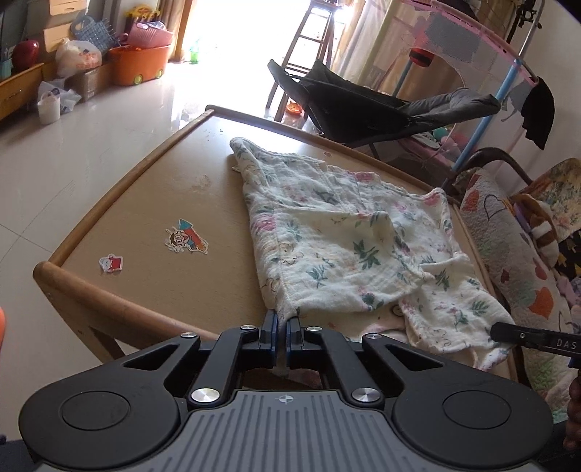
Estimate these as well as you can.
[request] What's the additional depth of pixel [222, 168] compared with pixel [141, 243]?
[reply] 101 mm
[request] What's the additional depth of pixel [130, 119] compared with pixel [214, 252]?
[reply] 993 mm
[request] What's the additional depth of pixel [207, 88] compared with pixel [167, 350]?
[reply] 1708 mm
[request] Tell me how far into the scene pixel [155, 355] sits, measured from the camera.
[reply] 81 mm
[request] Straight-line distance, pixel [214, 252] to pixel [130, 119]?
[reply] 1493 mm
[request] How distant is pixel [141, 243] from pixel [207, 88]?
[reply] 2103 mm
